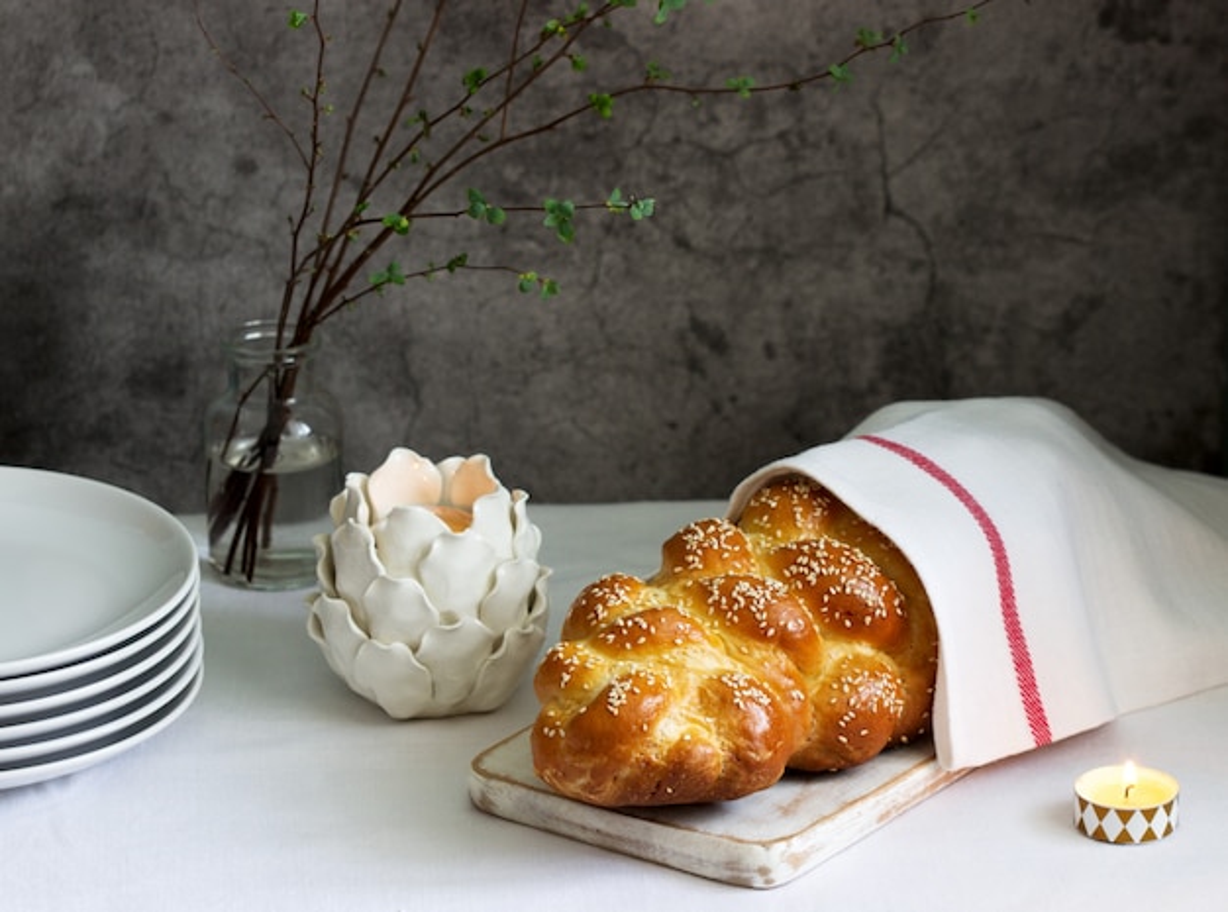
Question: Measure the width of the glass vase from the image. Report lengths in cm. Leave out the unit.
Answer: 6.5

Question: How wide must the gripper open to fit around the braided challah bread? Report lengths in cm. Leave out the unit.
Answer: 10.6

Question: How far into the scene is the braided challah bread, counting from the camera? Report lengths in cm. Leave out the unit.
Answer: 114.8

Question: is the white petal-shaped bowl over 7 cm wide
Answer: yes

